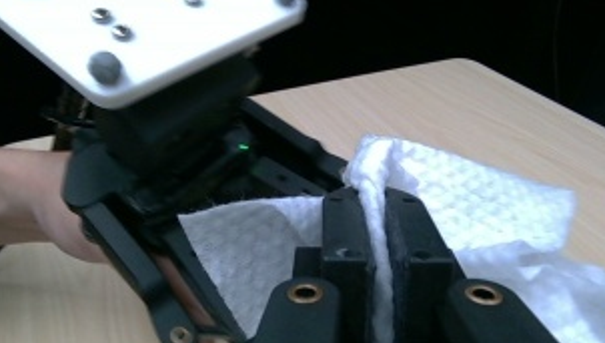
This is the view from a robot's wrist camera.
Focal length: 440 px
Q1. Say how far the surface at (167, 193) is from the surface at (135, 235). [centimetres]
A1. 1.9 centimeters

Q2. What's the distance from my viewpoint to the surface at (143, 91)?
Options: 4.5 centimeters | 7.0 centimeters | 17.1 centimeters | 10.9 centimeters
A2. 10.9 centimeters

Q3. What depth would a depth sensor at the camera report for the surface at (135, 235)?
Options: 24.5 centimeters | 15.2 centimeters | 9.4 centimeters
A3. 15.2 centimeters

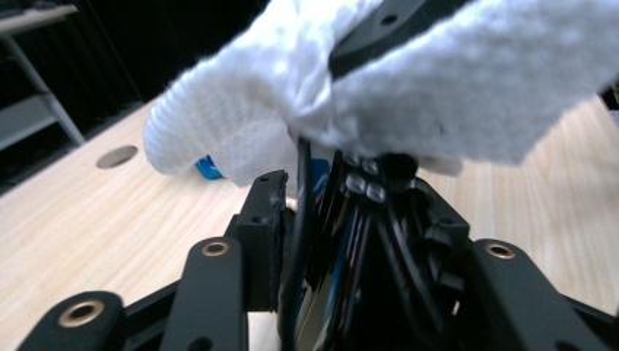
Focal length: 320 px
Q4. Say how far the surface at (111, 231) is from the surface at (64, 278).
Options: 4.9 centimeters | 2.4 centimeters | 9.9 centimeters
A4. 4.9 centimeters

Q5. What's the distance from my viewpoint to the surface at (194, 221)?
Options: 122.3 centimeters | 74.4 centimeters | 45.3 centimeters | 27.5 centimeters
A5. 27.5 centimeters

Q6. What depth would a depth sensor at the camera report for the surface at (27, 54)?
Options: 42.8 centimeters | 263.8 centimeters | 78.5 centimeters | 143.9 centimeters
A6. 143.9 centimeters

